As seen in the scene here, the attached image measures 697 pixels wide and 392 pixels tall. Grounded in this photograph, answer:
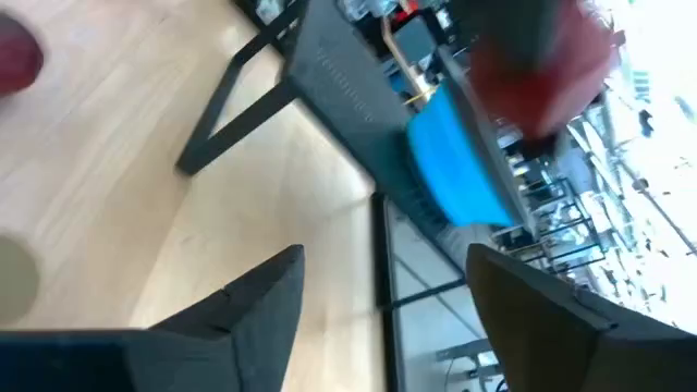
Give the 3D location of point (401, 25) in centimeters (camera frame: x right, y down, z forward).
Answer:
(28.5, -95.7, 194.2)

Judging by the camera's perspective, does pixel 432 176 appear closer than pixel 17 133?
No

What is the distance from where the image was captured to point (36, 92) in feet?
0.737

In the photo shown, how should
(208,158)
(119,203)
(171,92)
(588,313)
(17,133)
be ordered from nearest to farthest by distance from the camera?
(588,313) < (17,133) < (119,203) < (208,158) < (171,92)

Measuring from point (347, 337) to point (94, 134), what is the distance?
307 millimetres

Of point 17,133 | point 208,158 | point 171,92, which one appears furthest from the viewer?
point 171,92

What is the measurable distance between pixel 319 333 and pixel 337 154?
0.295 meters

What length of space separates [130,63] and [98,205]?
13.8 centimetres

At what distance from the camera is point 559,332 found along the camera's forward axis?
65 mm

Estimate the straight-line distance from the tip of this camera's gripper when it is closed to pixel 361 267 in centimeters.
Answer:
38.0

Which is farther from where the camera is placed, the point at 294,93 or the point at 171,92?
the point at 171,92

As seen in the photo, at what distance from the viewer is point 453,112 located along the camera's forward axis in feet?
1.096

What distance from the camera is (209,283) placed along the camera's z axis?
0.275m

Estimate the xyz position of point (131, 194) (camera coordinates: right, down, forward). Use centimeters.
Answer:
(-15.7, -0.3, 25.1)

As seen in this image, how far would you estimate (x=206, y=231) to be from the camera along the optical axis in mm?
292

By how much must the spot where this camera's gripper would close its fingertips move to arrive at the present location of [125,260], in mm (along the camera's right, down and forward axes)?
(-158, 23, 120)

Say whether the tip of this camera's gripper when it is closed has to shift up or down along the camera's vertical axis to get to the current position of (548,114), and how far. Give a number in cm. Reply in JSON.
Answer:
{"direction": "up", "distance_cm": 5.1}

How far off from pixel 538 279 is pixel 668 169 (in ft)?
16.291

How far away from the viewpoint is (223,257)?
0.298 m

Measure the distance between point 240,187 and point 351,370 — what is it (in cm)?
22.7

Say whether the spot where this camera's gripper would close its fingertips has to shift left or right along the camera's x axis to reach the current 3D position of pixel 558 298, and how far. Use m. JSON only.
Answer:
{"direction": "right", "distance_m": 0.030}

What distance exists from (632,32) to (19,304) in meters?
5.093

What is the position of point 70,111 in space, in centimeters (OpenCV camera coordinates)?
(-19.1, -5.9, 23.8)

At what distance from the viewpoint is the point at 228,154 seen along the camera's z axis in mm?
353

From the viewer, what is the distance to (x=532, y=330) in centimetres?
7.3

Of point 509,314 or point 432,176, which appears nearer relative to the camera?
point 509,314

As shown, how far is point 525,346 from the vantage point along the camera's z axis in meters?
0.076
